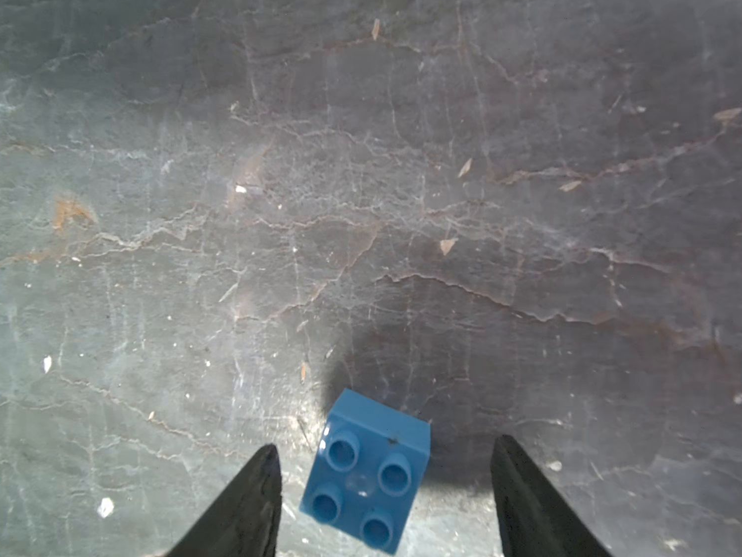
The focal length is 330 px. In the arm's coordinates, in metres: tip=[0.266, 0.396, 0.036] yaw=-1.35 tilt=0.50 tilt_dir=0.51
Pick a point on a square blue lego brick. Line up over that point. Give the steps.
Square blue lego brick: at (369, 467)
Where the gripper would land: (385, 472)
Gap right in the image ~ -0.005 m
Gap up in the image ~ 0.002 m
Image right, in the arm's axes = (cos(yaw), sin(yaw)) = (cos(-1.35), sin(-1.35)) = (0.219, -0.976)
Image up, in the arm's axes = (-sin(yaw), cos(yaw)) = (0.976, 0.219)
Move = gap right * image right + gap up * image up = -0.005 * (0.219, -0.976) + 0.002 * (0.976, 0.219) = (0.001, 0.005) m
Goal = tip + move = (0.266, 0.396) + (0.001, 0.005) = (0.267, 0.401) m
Distance to move = sqrt(0.001**2 + 0.005**2) = 0.005 m
Already lined up (within 0.02 m)? 0.005 < 0.02, so yes
